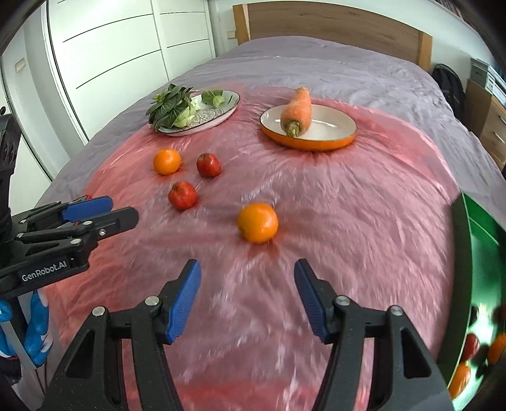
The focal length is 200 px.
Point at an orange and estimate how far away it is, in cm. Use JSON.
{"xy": [257, 220], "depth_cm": 17.2}
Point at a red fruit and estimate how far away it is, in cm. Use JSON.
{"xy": [182, 194], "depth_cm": 20.8}
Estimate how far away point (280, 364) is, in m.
0.106
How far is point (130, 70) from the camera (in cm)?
73.3
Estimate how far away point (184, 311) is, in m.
0.081
